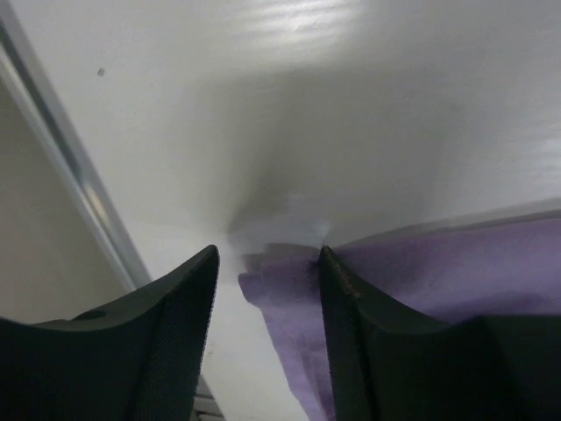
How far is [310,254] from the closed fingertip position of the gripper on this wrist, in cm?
2.0

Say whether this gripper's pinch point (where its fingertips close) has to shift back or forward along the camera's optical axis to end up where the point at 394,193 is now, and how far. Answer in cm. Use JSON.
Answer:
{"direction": "back", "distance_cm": 2.2}

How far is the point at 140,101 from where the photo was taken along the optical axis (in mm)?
132

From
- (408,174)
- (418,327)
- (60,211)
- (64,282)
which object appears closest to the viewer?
(418,327)

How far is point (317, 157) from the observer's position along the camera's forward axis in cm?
12.7

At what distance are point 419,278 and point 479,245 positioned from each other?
24 mm

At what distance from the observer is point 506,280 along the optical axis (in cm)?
12.1

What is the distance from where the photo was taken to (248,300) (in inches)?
6.87

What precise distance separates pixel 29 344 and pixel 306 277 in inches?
4.67

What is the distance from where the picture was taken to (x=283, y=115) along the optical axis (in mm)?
121

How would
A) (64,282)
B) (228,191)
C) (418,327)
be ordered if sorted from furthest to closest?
(64,282) → (228,191) → (418,327)

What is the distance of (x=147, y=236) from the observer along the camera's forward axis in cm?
17.2

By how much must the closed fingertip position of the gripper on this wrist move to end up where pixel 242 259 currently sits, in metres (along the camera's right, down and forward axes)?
(-0.012, 0.005, 0.015)

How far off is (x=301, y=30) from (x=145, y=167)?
8.6 cm

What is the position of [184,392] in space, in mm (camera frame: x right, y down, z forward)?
(-29, 54, 103)

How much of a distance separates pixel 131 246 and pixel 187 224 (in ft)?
0.159

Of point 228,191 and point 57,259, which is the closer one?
point 228,191

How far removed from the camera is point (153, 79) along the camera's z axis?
0.126 meters

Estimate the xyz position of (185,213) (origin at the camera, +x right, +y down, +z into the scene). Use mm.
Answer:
(-44, 0, 158)

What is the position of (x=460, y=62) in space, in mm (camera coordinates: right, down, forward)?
(53, -44, 100)

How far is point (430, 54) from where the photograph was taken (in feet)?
0.330

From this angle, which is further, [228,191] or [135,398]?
[228,191]

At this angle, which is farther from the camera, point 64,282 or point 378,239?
point 64,282

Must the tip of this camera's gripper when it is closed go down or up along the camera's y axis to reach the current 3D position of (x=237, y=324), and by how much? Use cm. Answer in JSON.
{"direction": "down", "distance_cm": 4.6}

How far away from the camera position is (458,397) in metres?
0.041

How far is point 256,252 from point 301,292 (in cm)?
2.8

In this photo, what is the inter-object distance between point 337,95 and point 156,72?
0.216 ft
